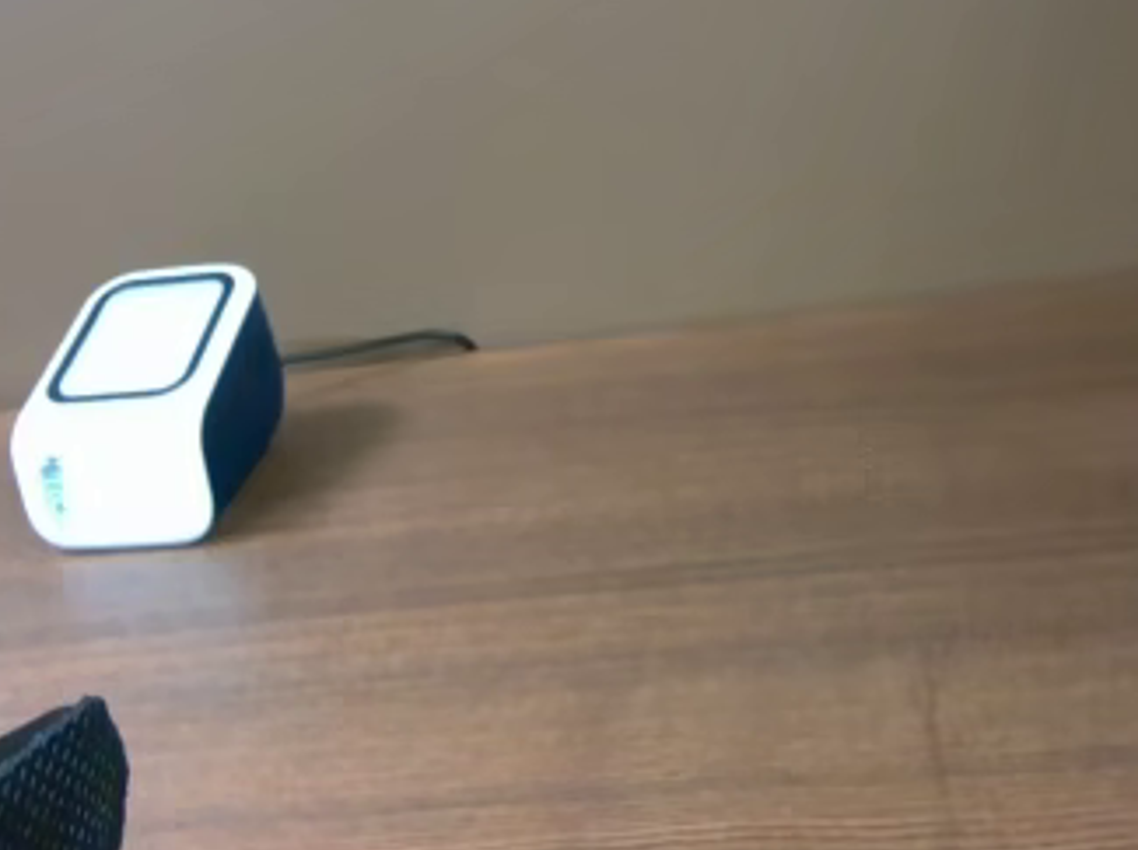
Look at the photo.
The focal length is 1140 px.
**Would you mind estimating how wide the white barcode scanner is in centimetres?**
11.0 centimetres

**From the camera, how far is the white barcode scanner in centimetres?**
48.1 centimetres

